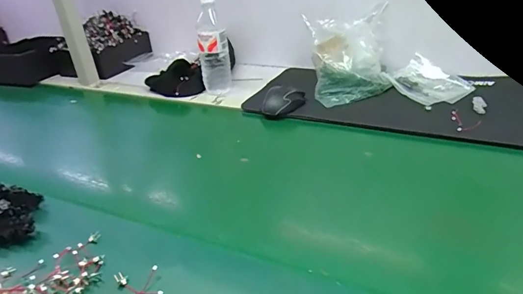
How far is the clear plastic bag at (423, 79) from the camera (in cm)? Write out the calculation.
Edges: (382, 74), (474, 89)
Real span ≈ 20.9 cm
Span in the image = sqrt((474 - 382)^2 + (89 - 74)^2) = 93 px
Focal length ≈ 390 px
Distance = focal length * real span / span in the image = 390 * 20.9 / 93 = 87.6 cm
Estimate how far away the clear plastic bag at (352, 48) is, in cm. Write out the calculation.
Edges: (329, 18), (343, 105)
Real span ≈ 20.0 cm
Span in the image = sqrt((343 - 329)^2 + (105 - 18)^2) = 88 px
Distance = focal length * real span / span in the image = 390 * 20.0 / 88 = 88.6 cm
